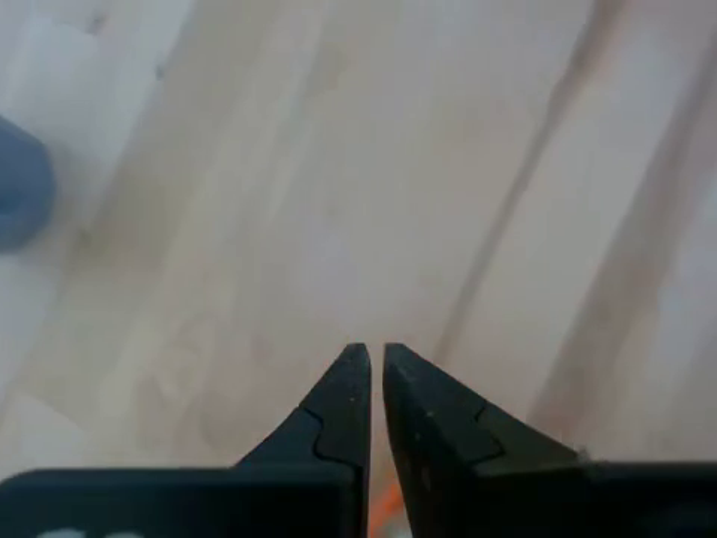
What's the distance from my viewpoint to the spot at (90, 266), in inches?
Approximately 9.6 inches.

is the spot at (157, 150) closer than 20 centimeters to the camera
No.

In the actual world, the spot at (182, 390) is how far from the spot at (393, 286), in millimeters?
Approximately 114 millimeters.

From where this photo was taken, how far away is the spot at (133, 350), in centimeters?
Approximately 23.6 centimeters.

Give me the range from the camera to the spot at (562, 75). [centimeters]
Approximately 21.8 centimeters.

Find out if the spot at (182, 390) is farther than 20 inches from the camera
No.

